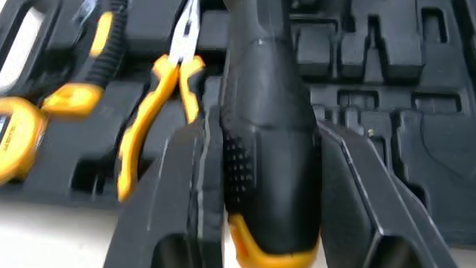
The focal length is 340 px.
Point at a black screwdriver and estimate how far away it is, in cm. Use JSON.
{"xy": [266, 128], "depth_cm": 7.6}
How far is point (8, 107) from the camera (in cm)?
18.4
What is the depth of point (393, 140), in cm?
16.3
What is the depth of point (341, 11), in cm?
19.8
